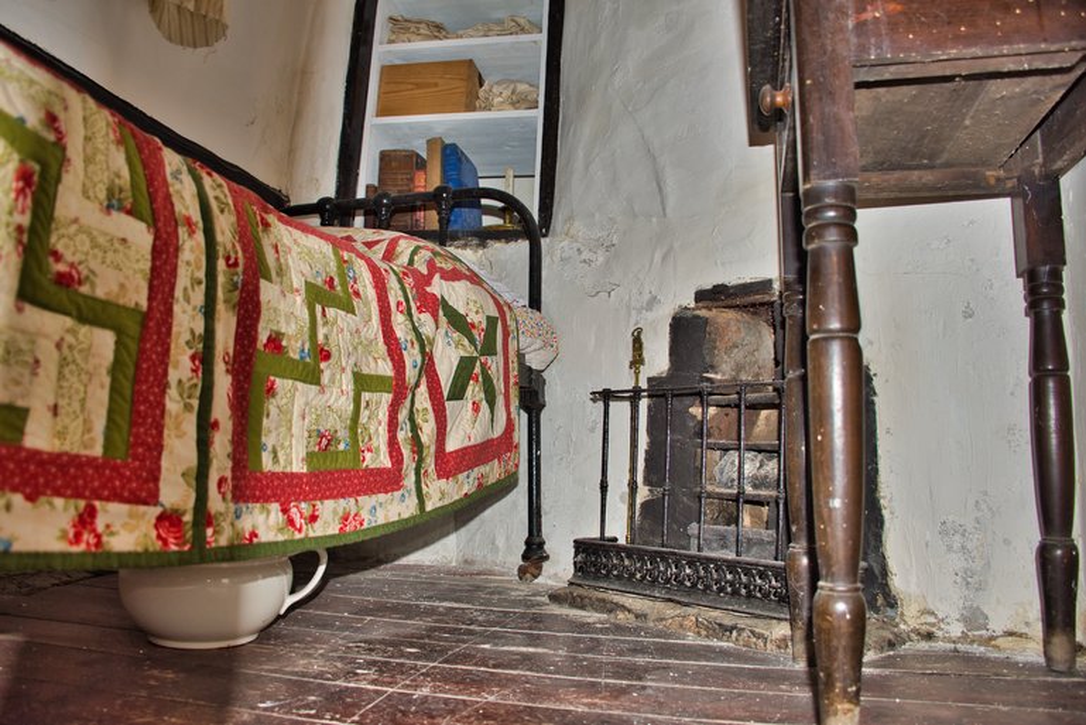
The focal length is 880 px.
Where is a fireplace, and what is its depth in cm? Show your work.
Pixel: (709, 467)
Edge pixels: (698, 602), (723, 286)
Apparent span = √((723 − 698)² + (602 − 286)²) = 317 px
Physical span ≈ 60.5 cm
Depth = focal length × physical span / apparent span = 880 × 60.5 / 317 = 167.9 cm
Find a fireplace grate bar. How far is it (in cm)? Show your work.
Pixel: (702, 491)
Edge pixels: (674, 595), (725, 383)
Apparent span = √((725 − 674)² + (595 − 383)²) = 218 px
Physical span ≈ 39.0 cm
Depth = focal length × physical span / apparent span = 880 × 39.0 / 218 = 157.4 cm
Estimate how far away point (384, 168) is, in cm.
225.3
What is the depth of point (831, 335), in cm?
93.3
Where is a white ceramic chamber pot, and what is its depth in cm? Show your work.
Pixel: (212, 599)
Edge pixels: (124, 608), (319, 582)
Apparent span = √((319 − 124)² + (608 − 582)²) = 197 px
Physical span ≈ 26.1 cm
Depth = focal length × physical span / apparent span = 880 × 26.1 / 197 = 116.6 cm
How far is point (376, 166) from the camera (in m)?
2.291
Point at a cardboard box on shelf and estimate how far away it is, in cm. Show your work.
Pixel: (428, 88)
Edge pixels: (377, 93), (482, 82)
Apparent span = √((482 − 377)² + (93 − 82)²) = 106 px
Physical span ≈ 27.0 cm
Depth = focal length × physical span / apparent span = 880 × 27.0 / 106 = 224.2 cm
